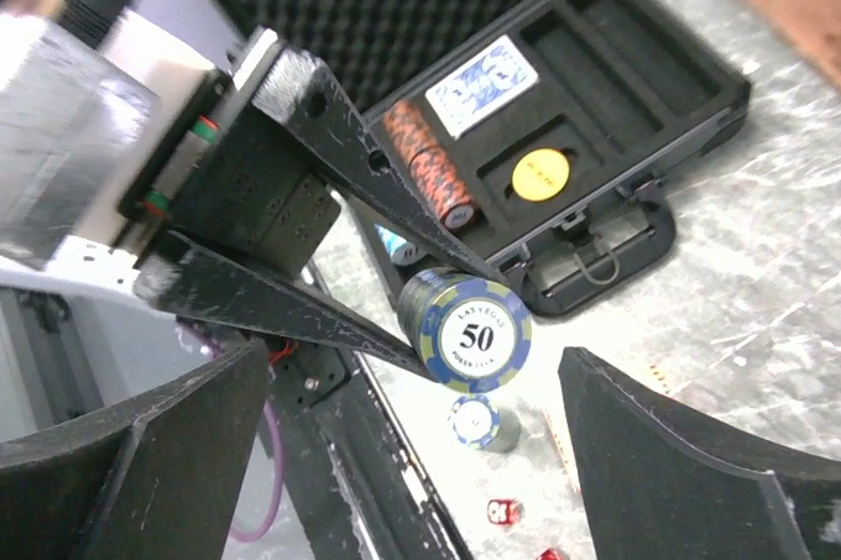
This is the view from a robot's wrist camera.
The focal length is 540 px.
Q: Give me the width of the yellow disc, please.
A: about 4.9 cm
Q: Check the length of the card deck.
A: about 9.3 cm
